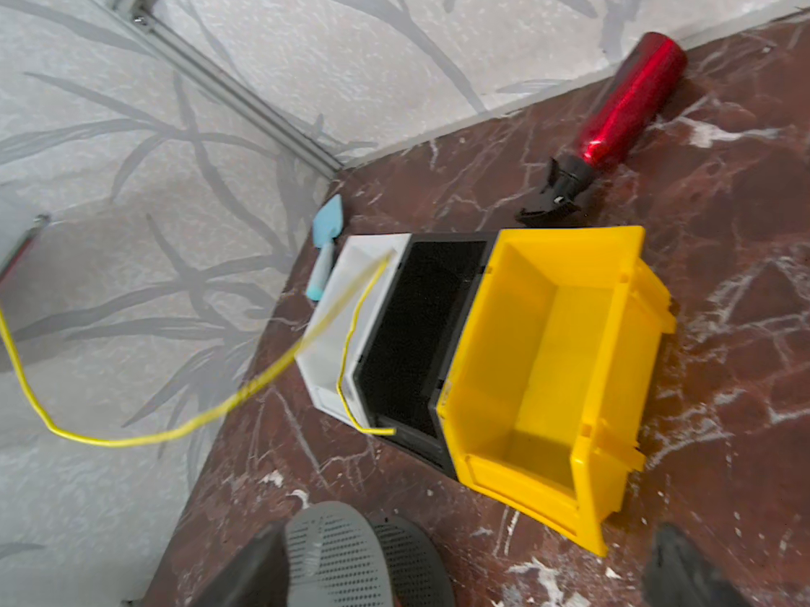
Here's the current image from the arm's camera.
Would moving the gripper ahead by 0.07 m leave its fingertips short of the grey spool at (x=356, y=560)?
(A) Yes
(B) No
A
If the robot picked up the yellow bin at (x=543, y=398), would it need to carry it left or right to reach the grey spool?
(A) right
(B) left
B
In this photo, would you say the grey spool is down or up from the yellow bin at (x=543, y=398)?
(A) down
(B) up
A
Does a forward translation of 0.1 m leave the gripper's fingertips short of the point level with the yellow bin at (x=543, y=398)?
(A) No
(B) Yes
B
